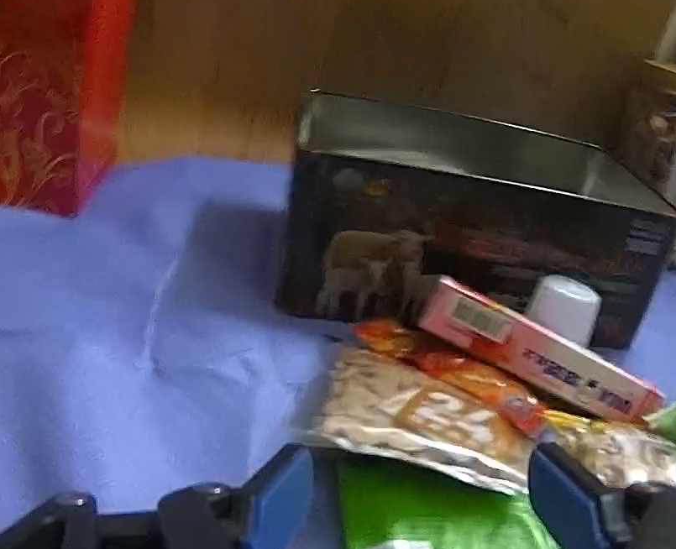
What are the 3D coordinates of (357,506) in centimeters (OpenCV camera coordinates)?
(0.5, 7.6, 19.7)

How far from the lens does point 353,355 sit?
257 millimetres

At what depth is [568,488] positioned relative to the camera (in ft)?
0.348

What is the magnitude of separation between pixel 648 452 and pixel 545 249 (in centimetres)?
11.2

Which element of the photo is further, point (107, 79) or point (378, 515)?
point (107, 79)

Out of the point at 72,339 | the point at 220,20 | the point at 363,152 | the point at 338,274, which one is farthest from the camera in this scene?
the point at 220,20

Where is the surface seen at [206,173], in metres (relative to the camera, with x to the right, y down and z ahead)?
(-0.089, -0.067, 0.409)

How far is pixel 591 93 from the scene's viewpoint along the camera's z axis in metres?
0.473

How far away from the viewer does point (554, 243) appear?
289 mm

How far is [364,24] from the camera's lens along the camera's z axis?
43.2cm

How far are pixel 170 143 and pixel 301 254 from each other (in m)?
0.215

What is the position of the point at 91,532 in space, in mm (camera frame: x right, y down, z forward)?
(-38, 37, 83)

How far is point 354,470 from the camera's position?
0.691 feet

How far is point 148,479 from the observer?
0.201 metres

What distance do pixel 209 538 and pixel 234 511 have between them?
0.013 meters

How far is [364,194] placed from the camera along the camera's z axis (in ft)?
0.901

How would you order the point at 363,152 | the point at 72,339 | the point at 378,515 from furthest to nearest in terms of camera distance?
1. the point at 363,152
2. the point at 72,339
3. the point at 378,515

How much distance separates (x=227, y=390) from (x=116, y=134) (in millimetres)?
254

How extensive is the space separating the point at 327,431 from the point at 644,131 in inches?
14.19

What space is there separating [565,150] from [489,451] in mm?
265

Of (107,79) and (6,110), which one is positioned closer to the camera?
(6,110)

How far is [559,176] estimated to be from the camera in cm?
40.0

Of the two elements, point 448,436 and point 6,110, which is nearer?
point 448,436
